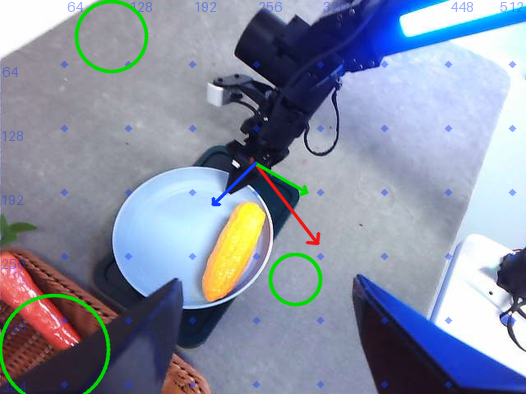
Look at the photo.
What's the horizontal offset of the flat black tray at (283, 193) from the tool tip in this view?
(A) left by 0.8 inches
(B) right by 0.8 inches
(B)
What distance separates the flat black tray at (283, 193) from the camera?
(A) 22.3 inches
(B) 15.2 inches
(A)
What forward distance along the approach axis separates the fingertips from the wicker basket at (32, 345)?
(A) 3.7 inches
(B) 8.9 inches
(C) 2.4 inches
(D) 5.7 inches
(B)
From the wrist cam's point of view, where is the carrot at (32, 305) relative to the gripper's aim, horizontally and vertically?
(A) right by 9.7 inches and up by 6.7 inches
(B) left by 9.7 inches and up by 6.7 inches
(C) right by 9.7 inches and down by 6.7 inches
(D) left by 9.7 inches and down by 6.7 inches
(D)
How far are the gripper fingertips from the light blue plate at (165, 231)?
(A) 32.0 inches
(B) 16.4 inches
(B)
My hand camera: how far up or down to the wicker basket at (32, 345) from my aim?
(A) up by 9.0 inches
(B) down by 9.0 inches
(B)
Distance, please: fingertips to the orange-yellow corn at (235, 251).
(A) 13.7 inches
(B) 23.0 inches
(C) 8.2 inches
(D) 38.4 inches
(A)
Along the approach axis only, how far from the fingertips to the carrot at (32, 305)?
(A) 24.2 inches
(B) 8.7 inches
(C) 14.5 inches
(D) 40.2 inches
(B)
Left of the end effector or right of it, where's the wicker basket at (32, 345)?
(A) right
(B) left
(B)
